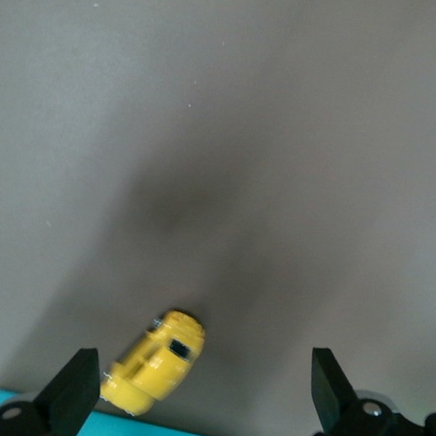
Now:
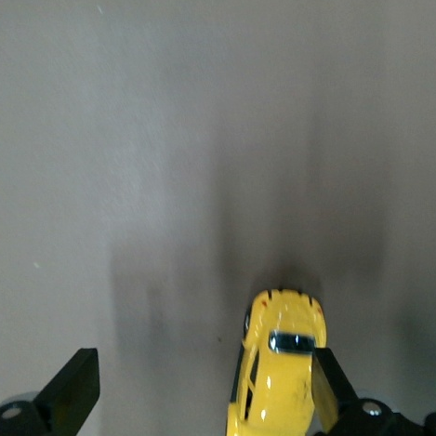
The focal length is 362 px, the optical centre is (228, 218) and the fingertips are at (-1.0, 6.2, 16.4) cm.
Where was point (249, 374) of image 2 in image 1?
[143, 353]
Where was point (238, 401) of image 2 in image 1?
[124, 364]
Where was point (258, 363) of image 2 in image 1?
[156, 352]
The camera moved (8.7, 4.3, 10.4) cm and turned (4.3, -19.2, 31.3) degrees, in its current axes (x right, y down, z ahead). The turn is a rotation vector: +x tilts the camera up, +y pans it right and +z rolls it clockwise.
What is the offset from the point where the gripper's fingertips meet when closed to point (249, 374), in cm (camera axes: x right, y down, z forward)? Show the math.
Same point in image 1: (143, 353)
Lens distortion: small
With the camera's turn undone = (143, 353) rotated by (-4.3, 19.2, -31.3) degrees = (353, 378)
Shift in x = 353 - 249 = 104 px
Pixels from centre = 353 - 228 = 125 px
Depth = (focal length · move right - pixels from centre · move ahead) / shift = (362 · 8.7 - 125 · 10.4) / 104 = (3149.4 - 1300) / 104 = 1849.4 / 104 = 17.8 cm
Right of the camera = (x - centre x) · depth / focal length = (249 - 228) · 17.8 / 362 = 1.0 cm
Down from the camera = (y - centre y) · depth / focal length = (374 - 218) · 17.8 / 362 = 7.7 cm
From the fingertips = (right, down, depth) - fingertips = (1.0, 7.7, 17.8) - (-1.0, 6.2, 16.4) = (2.0, 1.5, 1.4) cm
Between the fingers? maybe
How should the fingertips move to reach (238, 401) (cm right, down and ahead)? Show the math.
Same point in image 1: (124, 364)
Lens distortion: small
With the camera's turn undone = (124, 364) rotated by (-4.3, 19.2, -31.3) degrees = (342, 397)
Shift in x = 342 - 238 = 104 px
Pixels from centre = 342 - 228 = 114 px
Depth = (focal length · move right - pixels from centre · move ahead) / shift = (362 · 8.7 - 114 · 10.4) / 104 = (3149.4 - 1185.6) / 104 = 1963.8 / 104 = 18.9 cm
Right of the camera = (x - centre x) · depth / focal length = (238 - 228) · 18.9 / 362 = 0.5 cm
Down from the camera = (y - centre y) · depth / focal length = (401 - 218) · 18.9 / 362 = 9.6 cm
From the fingertips = (right, down, depth) - fingertips = (0.5, 9.6, 18.9) - (-1.0, 6.2, 16.4) = (1.5, 3.4, 2.5) cm
Between the fingers? no
